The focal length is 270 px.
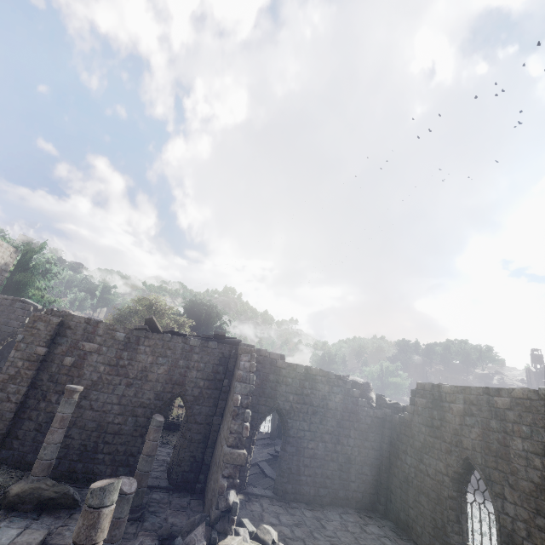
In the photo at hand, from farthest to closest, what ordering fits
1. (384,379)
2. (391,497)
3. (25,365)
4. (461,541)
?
(384,379), (391,497), (25,365), (461,541)

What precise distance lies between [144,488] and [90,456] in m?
4.19

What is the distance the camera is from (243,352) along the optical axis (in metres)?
12.3

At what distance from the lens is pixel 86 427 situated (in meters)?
12.8

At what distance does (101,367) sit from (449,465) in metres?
16.7

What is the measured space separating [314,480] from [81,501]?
10.6 m

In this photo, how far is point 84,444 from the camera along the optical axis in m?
12.6

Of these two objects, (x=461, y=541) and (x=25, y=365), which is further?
(x=25, y=365)

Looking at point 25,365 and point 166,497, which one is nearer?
point 166,497

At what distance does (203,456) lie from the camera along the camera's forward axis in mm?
13500

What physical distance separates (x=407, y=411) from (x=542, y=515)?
642 cm

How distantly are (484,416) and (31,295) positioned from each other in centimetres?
3704

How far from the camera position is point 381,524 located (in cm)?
1319

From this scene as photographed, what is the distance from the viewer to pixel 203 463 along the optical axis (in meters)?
13.1

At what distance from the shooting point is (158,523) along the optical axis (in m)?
10.0

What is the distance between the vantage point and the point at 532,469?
350 inches

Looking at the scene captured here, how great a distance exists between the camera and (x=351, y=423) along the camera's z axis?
51.2 feet

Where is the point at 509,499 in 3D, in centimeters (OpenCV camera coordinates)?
(809, 774, 930)

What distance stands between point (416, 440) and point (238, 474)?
9661mm

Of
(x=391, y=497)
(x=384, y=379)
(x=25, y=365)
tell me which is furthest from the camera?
(x=384, y=379)

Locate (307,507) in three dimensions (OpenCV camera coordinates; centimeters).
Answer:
(175, 1164, 1352)

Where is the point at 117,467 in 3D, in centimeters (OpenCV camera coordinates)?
(-720, 906, 1263)

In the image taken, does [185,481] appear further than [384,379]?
No
